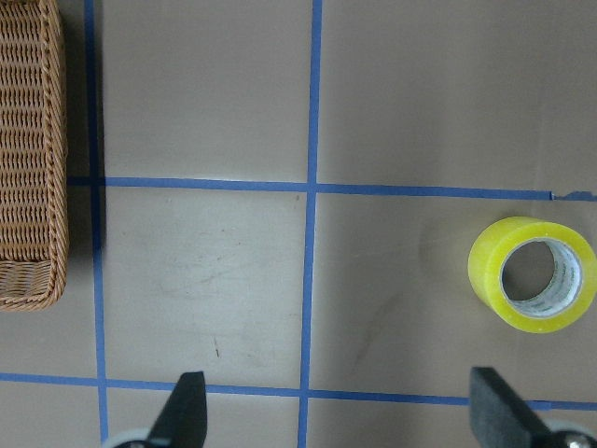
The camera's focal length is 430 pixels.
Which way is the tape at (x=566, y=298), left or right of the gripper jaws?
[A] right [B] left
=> A
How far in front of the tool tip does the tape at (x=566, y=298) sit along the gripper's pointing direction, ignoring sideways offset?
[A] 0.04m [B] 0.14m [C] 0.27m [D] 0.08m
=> C
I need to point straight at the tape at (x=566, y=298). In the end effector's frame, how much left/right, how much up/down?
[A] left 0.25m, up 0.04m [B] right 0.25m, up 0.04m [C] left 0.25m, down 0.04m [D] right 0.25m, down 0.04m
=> D
